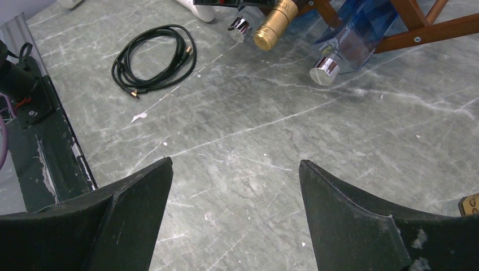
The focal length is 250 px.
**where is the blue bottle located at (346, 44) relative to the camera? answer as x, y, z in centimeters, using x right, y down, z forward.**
13.3, -11.6, 31.5

